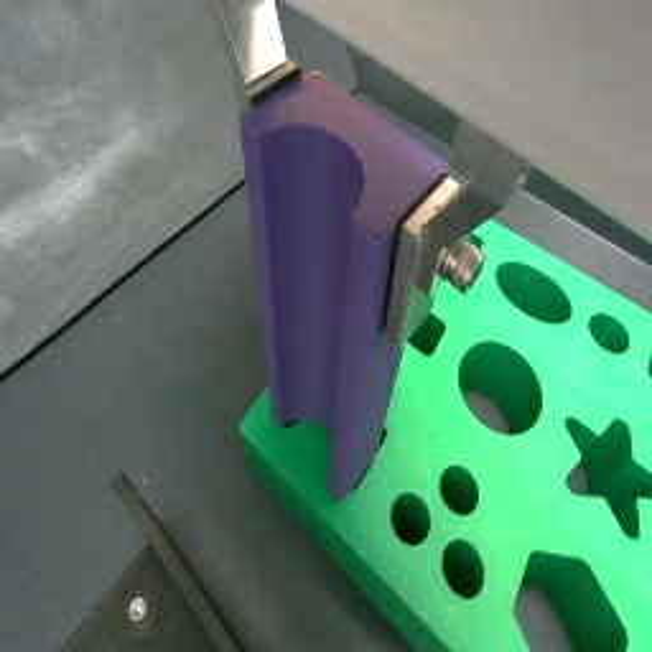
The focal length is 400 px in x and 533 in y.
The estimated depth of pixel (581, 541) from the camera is 0.210m.
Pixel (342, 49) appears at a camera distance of 0.501m.
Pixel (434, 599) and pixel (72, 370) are 0.293m apart.
